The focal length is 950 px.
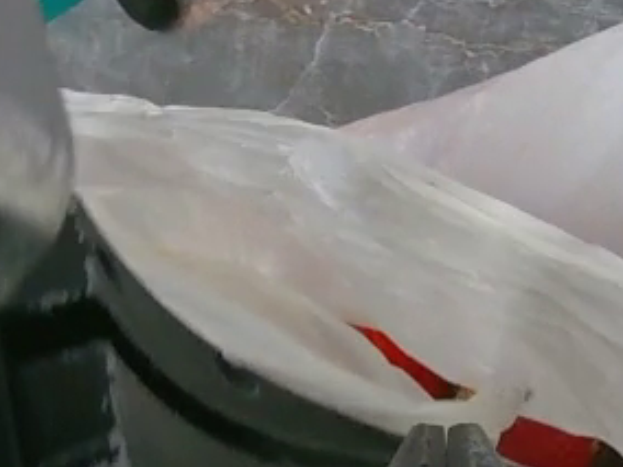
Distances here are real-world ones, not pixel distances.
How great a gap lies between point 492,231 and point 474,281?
0.011 metres

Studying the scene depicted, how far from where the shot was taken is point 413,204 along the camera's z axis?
0.598 ft

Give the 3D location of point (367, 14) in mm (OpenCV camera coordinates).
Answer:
(22, -80, 361)

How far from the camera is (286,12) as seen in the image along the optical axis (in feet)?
1.246

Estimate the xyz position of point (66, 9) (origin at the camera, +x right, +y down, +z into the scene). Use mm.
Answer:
(-102, -95, 440)

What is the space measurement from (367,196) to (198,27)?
232mm

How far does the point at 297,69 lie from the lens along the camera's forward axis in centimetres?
37.0

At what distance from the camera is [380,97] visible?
34.7 centimetres

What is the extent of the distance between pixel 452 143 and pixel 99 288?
0.136m

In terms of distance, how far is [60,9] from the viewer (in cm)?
43.9

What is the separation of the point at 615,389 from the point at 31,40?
13.8 cm

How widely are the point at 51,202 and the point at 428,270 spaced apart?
4.80 inches

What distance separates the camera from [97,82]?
1.374ft

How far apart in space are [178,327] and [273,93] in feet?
0.783

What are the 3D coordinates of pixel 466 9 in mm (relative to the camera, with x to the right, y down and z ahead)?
(56, -79, 340)

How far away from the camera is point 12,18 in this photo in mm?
73

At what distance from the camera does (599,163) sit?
0.721 feet

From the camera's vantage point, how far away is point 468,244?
0.585 ft
